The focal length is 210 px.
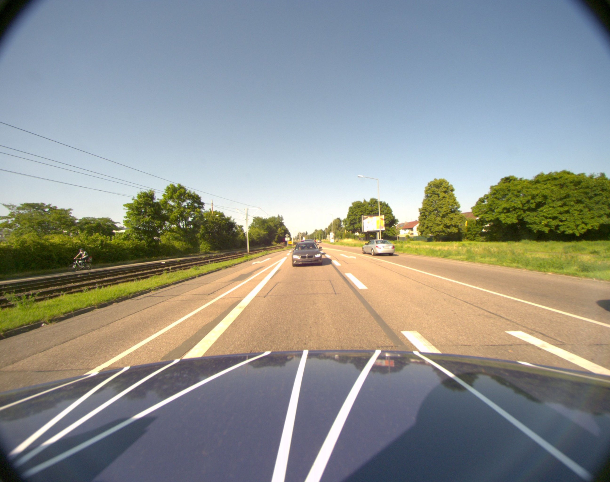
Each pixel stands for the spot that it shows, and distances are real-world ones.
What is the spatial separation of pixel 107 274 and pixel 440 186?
5893 centimetres

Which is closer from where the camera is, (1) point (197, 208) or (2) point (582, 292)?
(2) point (582, 292)

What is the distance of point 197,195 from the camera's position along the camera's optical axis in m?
35.6

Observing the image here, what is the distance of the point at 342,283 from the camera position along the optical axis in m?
7.99

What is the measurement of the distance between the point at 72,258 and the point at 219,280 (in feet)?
63.1

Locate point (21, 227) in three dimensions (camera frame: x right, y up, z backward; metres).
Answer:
(-69.33, 3.85, -52.11)

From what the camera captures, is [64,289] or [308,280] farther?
[64,289]

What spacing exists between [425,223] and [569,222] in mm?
24187

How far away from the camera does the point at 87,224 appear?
69903 millimetres

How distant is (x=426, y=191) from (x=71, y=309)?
58.3 metres

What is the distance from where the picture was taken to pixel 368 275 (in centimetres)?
964

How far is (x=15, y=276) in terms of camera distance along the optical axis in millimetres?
15134

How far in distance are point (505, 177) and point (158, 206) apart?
177ft

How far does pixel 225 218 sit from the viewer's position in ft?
168

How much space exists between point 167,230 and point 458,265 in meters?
39.0

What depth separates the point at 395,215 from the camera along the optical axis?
7006 centimetres

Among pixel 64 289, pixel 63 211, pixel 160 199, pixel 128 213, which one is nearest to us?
pixel 64 289

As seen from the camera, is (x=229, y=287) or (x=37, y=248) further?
(x=37, y=248)

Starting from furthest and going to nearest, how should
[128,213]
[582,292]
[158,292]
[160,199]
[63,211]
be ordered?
1. [63,211]
2. [160,199]
3. [128,213]
4. [158,292]
5. [582,292]

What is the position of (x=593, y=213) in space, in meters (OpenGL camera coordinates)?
(35.49, 3.71, -26.45)

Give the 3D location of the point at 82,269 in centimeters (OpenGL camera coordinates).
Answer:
(-1851, -217, -1777)

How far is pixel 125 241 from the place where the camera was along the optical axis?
26.3 metres

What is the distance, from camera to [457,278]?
829cm
